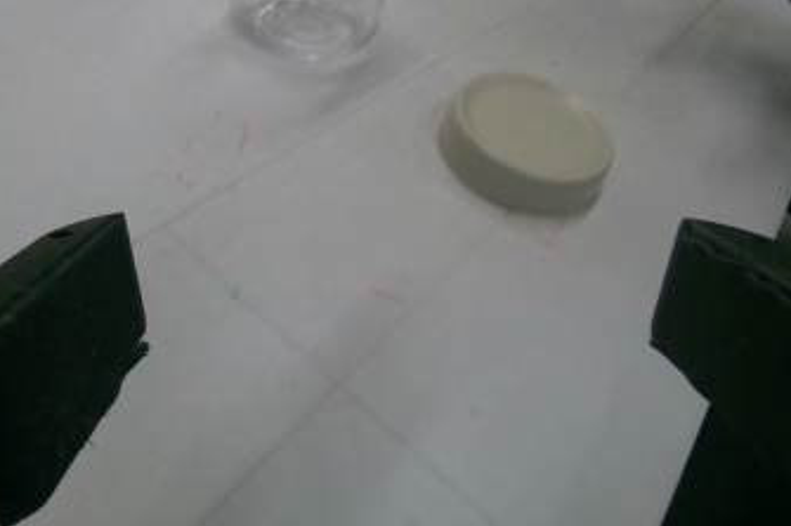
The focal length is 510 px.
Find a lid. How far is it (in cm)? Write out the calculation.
Pixel: (527, 142)
Opposite edges: (449, 106), (601, 182)
Size in pixels = √((601 - 449)² + (182 - 106)²) = 170 px
Real size ≈ 8.0 cm
Depth = focal length · real size / size in pixels = 510 · 8.0 / 170 = 24.0 cm
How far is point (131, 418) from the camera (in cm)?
15.5
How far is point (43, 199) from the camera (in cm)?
19.4
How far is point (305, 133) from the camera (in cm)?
24.3
